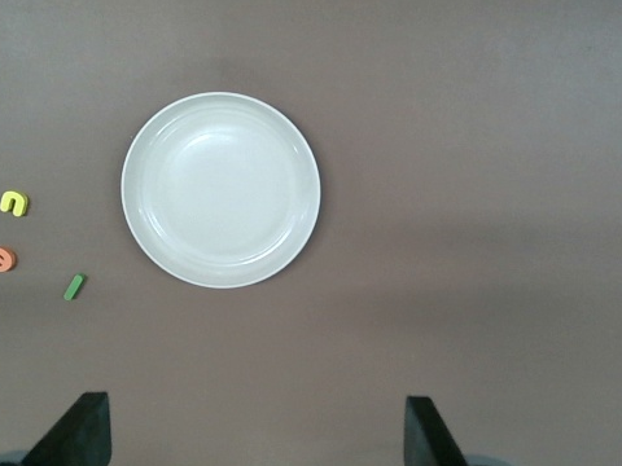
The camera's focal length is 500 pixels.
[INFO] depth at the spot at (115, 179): 51.4 cm
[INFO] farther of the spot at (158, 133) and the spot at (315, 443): the spot at (315, 443)
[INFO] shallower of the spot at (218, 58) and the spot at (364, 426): the spot at (218, 58)
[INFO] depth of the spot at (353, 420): 59.0 cm
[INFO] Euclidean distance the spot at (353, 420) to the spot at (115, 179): 38.1 cm
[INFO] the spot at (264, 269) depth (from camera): 52.7 cm
